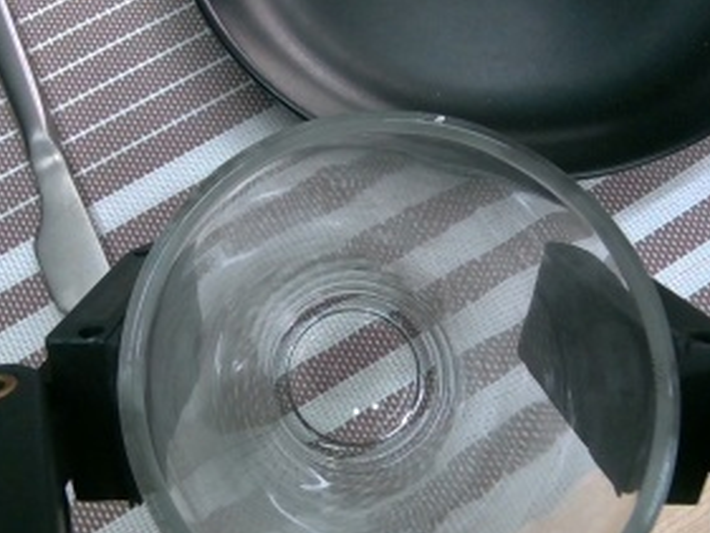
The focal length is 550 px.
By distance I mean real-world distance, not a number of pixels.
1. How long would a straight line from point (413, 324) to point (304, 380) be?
Best guess: 3.6 cm.
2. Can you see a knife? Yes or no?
Yes.
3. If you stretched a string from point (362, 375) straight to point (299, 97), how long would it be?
8.5 cm or so.
